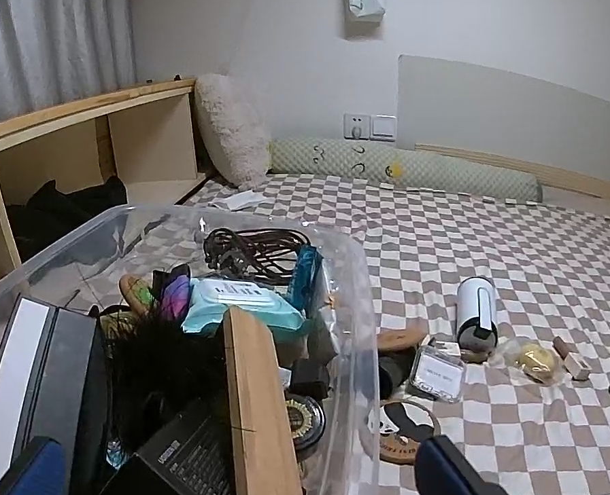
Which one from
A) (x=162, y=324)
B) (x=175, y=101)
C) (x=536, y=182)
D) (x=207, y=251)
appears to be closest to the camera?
(x=162, y=324)

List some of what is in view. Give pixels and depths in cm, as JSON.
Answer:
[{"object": "wooden board", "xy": [260, 418], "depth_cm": 21.8}]

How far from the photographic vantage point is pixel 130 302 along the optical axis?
33.6cm

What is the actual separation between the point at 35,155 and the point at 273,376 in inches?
33.13

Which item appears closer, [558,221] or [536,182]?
[558,221]

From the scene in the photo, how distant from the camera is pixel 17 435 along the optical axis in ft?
0.45

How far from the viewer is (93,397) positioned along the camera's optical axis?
0.614 ft

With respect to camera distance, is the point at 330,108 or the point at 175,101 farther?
the point at 330,108

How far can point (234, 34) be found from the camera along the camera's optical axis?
1267 millimetres

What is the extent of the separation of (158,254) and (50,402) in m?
0.28

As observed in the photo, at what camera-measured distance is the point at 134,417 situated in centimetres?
22.0

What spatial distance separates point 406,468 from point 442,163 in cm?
106.7

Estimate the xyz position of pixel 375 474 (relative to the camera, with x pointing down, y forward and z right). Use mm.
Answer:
(95, 158, 33)

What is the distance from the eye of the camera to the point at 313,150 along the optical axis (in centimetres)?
128.6

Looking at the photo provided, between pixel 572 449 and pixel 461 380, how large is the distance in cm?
18.3

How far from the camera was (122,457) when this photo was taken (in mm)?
189

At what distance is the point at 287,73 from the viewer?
1.31m

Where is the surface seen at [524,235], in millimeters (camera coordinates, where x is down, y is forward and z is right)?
(-55, 1007, 587)
